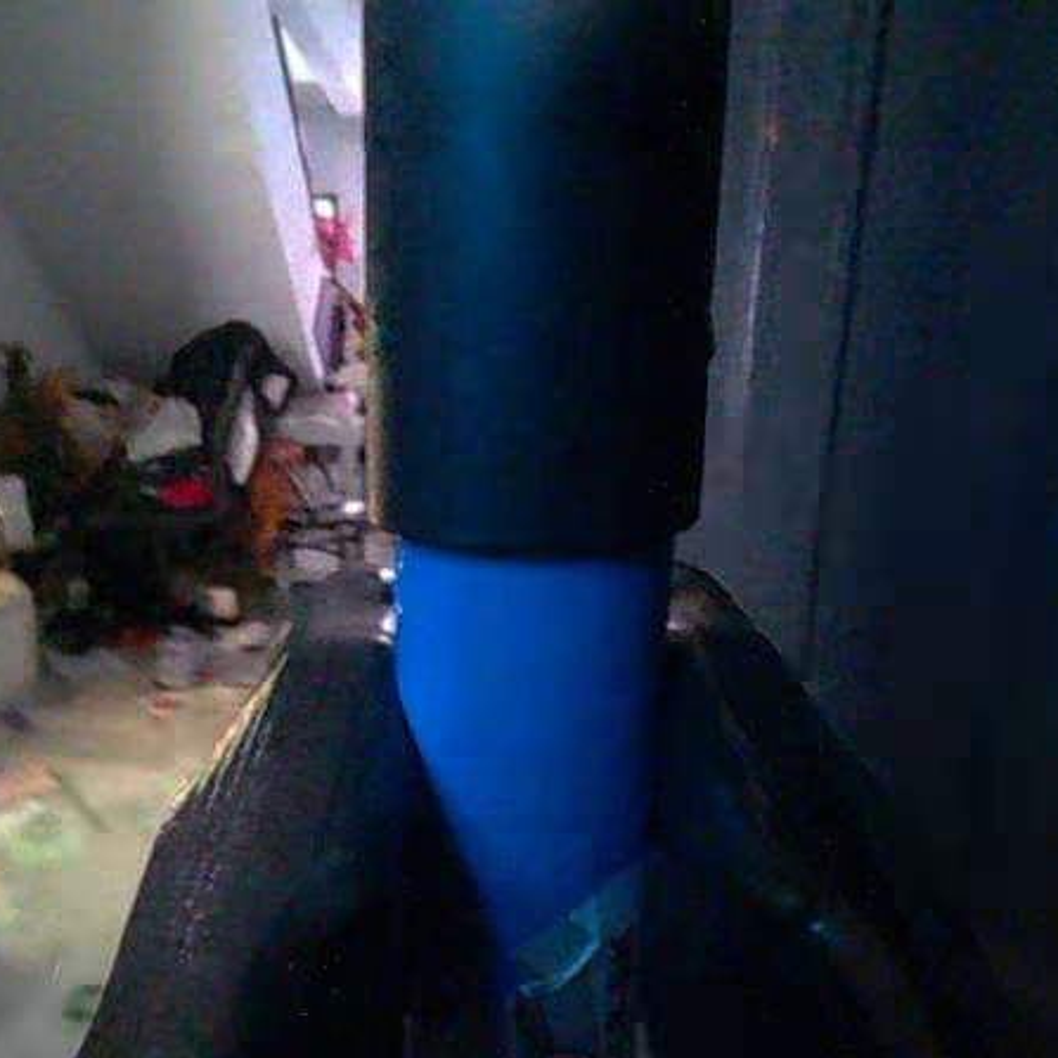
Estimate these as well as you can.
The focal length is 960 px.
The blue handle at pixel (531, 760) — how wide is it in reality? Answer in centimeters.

1.6

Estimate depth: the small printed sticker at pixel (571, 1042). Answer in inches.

2.9

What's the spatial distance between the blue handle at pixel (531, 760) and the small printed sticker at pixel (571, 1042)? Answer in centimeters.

2.5

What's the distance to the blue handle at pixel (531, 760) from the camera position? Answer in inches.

2.6

